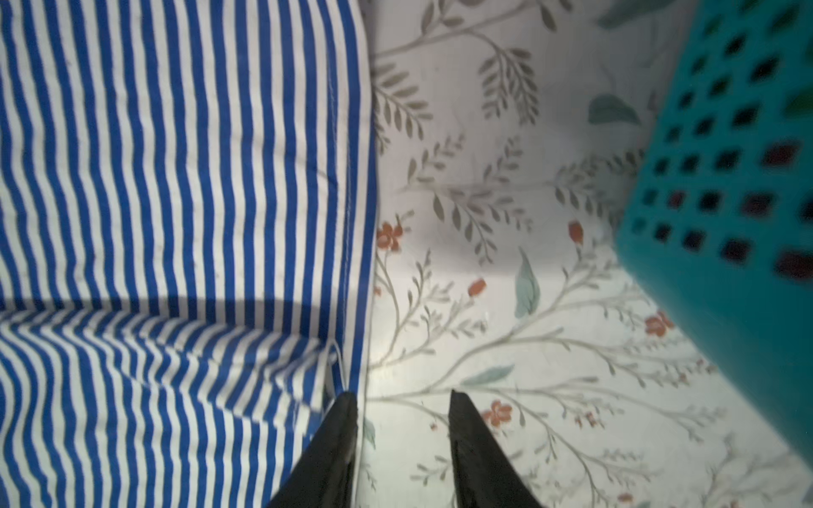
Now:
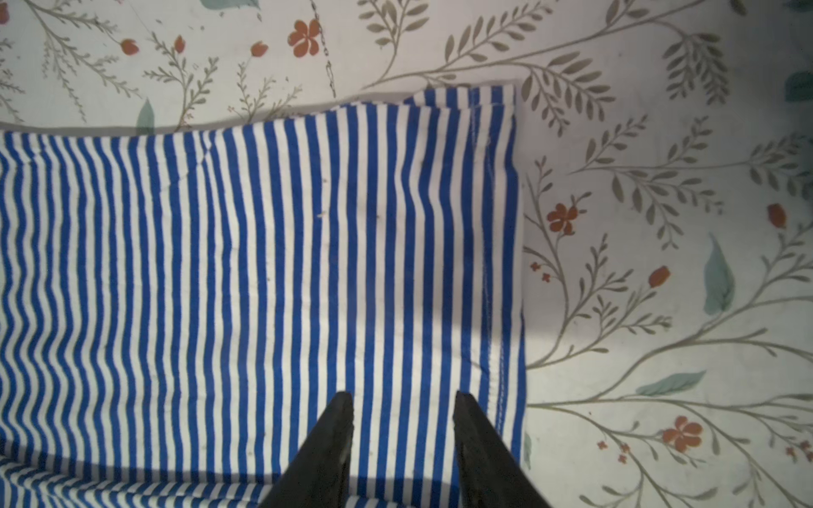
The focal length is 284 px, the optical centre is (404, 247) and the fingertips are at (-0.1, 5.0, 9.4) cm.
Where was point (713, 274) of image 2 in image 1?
[522, 284]
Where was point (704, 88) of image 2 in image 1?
[517, 108]
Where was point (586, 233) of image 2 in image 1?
[411, 250]
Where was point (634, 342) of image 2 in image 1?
[456, 344]
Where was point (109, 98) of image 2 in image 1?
out of view
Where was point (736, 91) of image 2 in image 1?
[545, 112]
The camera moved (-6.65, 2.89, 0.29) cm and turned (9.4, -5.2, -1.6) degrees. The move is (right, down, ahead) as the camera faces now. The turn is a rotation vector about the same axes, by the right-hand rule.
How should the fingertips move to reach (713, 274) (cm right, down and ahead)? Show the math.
Same point in image 1: (522, 284)
Lens distortion: small
Corrected for the turn = (522, 284) rotated by (-9.4, 5.2, 1.6) degrees = (557, 340)
Parallax in x = 557 - 713 = -156 px
Pixels from centre = 557 - 404 = 153 px
Depth = (focal length * move right - pixels from centre * move ahead) / parallax = (284 * (-6.65) - 153 * 0.29) / (-156) = (-1888.6 - 44.37) / (-156) = -1932.97 / (-156) = 12.4 cm
Right of the camera = (x - centre x) * depth / focal length = (713 - 404) * 12.4 / 284 = 13.5 cm
Down from the camera = (y - centre y) * depth / focal length = (274 - 247) * 12.4 / 284 = 1.2 cm
From the fingertips = (right, down, depth) - fingertips = (13.5, 1.2, 12.4) - (-0.1, 5.0, 9.4) = (13.6, -3.8, 3.0) cm
Is that point where the fingertips would close? no
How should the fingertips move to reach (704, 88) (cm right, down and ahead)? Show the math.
Same point in image 1: (517, 108)
Lens distortion: small
Corrected for the turn = (517, 108) rotated by (-9.4, 5.2, 1.6) degrees = (543, 161)
Parallax in x = 543 - 704 = -161 px
Pixels from centre = 543 - 404 = 139 px
Depth = (focal length * move right - pixels from centre * move ahead) / parallax = (284 * (-6.65) - 139 * 0.29) / (-161) = (-1888.6 - 40.31) / (-161) = -1928.91 / (-161) = 12.0 cm
Right of the camera ~ 12.8 cm
Down from the camera ~ -6.3 cm
From the fingertips = (right, down, depth) - fingertips = (12.8, -6.3, 12.0) - (-0.1, 5.0, 9.4) = (12.9, -11.3, 2.6) cm
Is that point where the fingertips would close? no
